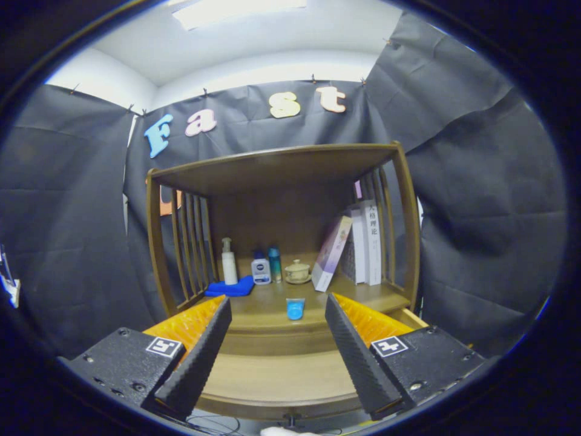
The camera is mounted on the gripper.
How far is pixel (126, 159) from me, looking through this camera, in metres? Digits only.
0.958
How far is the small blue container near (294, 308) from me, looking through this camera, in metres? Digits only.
0.388
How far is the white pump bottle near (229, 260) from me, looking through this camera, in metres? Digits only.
0.638
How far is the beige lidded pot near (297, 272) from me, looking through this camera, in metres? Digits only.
0.603
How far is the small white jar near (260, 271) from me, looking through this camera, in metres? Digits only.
0.637
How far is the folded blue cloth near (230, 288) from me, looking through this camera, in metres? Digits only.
0.555
